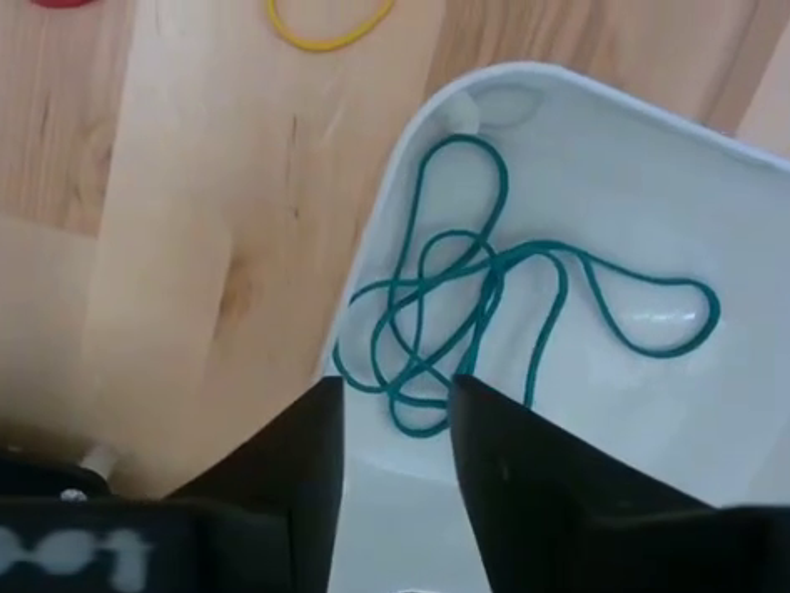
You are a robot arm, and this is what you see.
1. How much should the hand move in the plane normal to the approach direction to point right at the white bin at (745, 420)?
right: 14.2 cm; down: 5.6 cm
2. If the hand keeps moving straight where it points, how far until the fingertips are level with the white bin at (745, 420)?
approx. 8.3 cm
